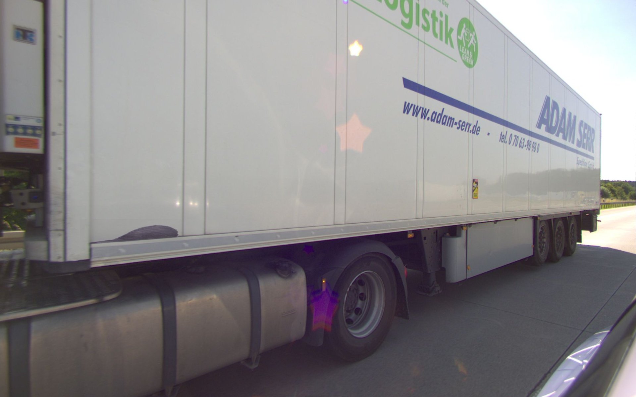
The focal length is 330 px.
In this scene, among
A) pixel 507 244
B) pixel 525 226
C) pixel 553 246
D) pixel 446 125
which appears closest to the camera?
pixel 446 125

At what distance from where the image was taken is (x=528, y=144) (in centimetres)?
561

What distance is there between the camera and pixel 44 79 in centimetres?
152

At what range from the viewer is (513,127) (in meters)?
5.21

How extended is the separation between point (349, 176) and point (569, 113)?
7.48 meters

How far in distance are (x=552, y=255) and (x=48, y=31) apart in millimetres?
9207

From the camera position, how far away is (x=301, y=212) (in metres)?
2.45

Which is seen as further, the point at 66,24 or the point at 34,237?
the point at 66,24

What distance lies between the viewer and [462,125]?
4.09m

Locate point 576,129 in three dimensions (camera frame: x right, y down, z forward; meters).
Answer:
(6.22, -1.48, 7.79)

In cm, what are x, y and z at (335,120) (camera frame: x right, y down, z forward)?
(17, -58, 268)

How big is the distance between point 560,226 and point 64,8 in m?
9.09

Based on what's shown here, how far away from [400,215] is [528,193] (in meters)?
3.85

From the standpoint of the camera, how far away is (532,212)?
5.84 metres

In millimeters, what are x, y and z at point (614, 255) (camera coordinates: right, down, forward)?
(7592, 1467, 8289)

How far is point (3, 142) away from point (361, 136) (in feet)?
7.62

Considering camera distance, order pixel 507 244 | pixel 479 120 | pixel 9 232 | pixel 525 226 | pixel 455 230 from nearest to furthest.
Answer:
1. pixel 9 232
2. pixel 479 120
3. pixel 455 230
4. pixel 507 244
5. pixel 525 226

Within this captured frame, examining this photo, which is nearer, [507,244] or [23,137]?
[23,137]

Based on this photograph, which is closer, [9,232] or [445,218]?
[9,232]

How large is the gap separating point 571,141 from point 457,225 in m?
5.21

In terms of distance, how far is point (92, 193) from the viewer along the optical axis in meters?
1.64

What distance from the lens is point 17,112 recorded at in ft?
4.76

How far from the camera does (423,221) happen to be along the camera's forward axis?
3.40 m
